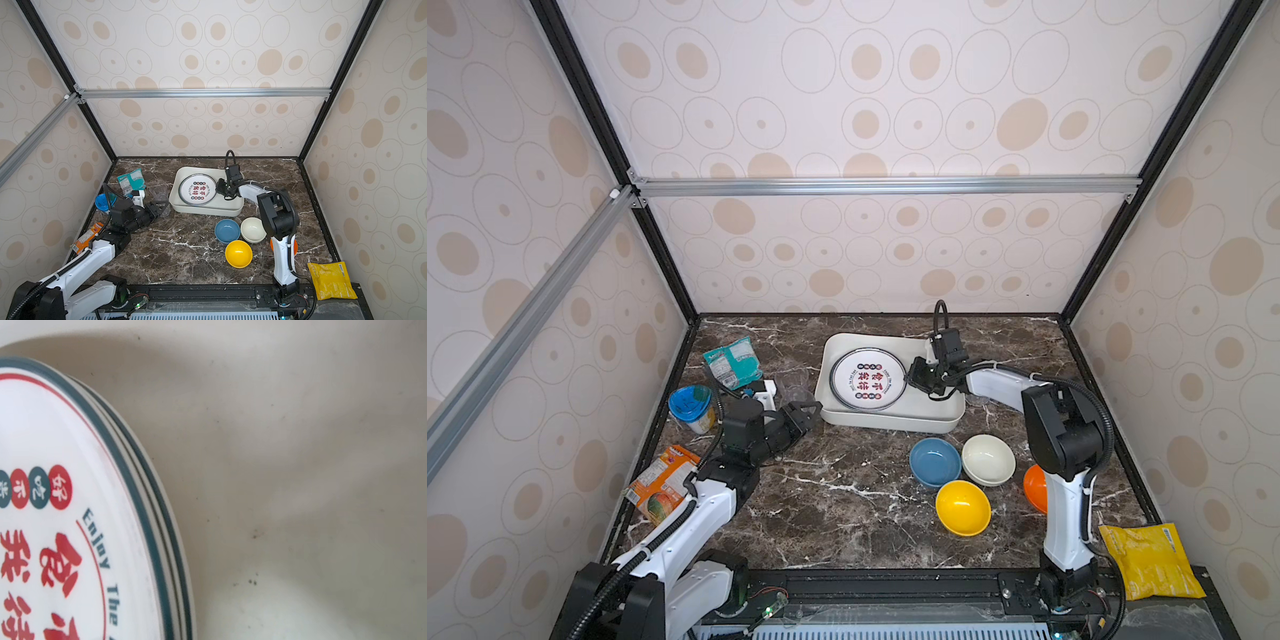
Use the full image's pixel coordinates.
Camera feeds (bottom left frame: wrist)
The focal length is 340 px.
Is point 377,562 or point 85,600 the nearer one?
point 377,562

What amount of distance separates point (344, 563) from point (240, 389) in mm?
62

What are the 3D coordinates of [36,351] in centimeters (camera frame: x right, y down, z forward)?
(-7.9, -5.3, 14.4)

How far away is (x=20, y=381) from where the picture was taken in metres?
0.133

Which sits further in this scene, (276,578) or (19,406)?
(19,406)

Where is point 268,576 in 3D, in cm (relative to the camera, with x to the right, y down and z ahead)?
(1.9, 3.1, 11.9)

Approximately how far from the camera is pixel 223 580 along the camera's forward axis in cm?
12.8

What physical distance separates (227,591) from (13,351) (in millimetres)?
132

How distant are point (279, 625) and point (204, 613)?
0.030 metres

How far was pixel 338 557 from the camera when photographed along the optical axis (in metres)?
0.108

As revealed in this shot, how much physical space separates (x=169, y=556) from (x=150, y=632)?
0.033 meters

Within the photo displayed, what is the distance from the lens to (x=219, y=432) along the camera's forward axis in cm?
12.5

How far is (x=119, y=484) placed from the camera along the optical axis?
0.105 meters

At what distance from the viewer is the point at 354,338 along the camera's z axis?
0.100m

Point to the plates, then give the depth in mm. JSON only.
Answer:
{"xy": [21, 564], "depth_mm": 161}

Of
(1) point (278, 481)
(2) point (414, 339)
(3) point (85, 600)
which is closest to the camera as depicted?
(2) point (414, 339)

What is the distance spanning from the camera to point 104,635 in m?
0.134

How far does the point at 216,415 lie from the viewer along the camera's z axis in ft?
0.408
